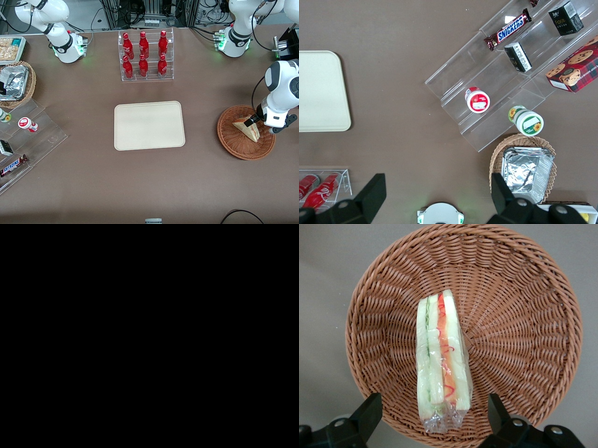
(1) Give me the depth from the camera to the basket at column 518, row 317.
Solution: roughly 25.7 centimetres
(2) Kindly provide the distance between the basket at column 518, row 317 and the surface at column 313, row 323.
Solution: roughly 31.3 centimetres
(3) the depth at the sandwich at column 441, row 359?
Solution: roughly 18.3 centimetres
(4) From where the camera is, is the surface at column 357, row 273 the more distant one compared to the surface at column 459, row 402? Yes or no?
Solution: yes
